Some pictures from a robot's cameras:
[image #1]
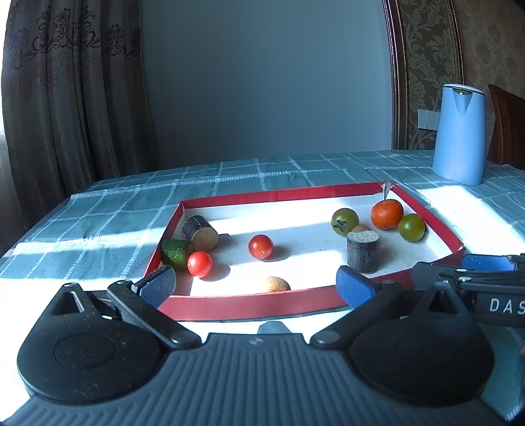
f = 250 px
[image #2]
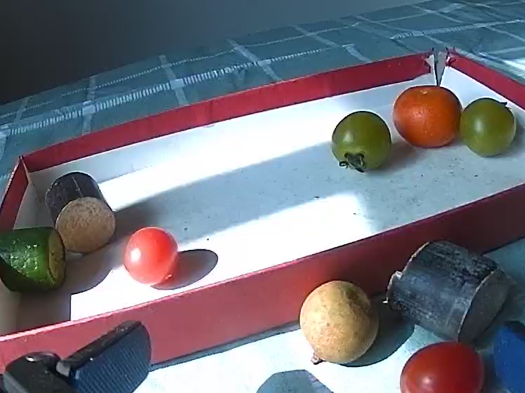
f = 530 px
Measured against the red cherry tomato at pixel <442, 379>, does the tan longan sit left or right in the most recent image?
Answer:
left
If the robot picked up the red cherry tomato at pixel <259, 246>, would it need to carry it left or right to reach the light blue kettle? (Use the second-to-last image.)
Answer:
right
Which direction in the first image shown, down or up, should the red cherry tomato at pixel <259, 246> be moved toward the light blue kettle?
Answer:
up
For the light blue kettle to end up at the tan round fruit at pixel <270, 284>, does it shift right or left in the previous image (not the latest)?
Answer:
left
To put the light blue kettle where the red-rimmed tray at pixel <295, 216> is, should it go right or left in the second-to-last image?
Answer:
left
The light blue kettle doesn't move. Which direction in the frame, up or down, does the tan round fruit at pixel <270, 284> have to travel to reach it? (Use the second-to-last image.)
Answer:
up
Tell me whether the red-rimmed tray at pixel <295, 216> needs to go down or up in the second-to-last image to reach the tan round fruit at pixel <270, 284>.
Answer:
down
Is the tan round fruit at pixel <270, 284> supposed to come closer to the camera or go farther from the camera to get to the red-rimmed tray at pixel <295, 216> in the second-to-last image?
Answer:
farther
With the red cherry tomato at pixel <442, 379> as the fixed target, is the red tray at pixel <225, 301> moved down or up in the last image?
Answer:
down
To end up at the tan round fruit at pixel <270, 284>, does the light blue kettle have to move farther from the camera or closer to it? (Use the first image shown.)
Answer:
closer
